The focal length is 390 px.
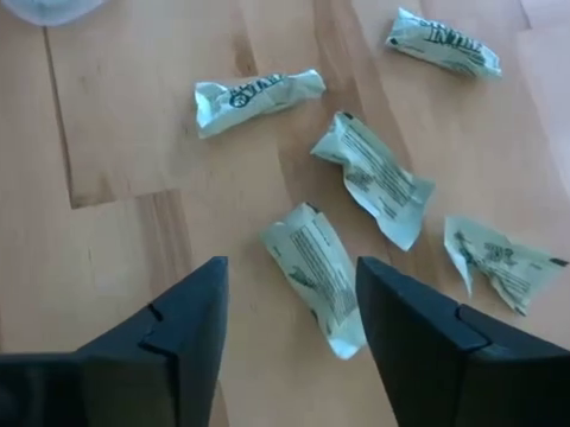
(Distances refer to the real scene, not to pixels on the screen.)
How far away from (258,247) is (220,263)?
0.062 metres

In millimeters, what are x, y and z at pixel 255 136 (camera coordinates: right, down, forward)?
(-13, -33, 167)

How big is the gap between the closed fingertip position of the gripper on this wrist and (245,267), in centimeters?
5.2

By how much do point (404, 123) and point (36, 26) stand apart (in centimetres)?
16.7

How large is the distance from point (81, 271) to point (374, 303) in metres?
0.113

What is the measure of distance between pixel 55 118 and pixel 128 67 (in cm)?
3.7

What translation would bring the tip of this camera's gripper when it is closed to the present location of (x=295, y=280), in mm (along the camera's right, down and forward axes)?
(-1, 9, 47)

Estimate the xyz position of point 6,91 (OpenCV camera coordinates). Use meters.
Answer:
(-0.115, -0.050, 0.152)

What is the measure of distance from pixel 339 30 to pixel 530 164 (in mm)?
110

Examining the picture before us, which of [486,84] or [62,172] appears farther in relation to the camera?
[486,84]

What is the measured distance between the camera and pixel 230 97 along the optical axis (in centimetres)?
15.6

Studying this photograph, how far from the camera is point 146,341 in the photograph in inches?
2.34

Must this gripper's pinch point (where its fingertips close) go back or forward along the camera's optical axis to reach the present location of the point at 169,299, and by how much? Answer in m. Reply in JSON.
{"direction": "back", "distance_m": 0.035}

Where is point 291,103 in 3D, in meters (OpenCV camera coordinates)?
(0.003, -0.047, 0.167)

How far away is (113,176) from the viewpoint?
154 millimetres

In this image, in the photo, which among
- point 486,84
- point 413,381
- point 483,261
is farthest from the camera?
point 486,84

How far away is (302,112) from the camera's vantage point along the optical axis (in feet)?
0.567

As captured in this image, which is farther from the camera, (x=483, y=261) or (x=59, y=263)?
(x=483, y=261)

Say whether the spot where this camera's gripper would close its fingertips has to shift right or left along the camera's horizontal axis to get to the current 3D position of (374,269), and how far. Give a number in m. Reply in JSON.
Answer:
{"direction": "right", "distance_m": 0.018}

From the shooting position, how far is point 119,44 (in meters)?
0.163

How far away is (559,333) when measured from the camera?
0.176m

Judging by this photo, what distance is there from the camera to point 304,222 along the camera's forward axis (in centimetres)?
15.7

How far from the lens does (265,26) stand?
0.177 metres

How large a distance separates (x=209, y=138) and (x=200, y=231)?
0.040m

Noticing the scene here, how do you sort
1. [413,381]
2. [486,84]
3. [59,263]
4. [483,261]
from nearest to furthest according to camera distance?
[413,381]
[59,263]
[483,261]
[486,84]

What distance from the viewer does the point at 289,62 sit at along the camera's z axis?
176 millimetres

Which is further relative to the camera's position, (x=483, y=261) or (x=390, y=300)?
(x=483, y=261)
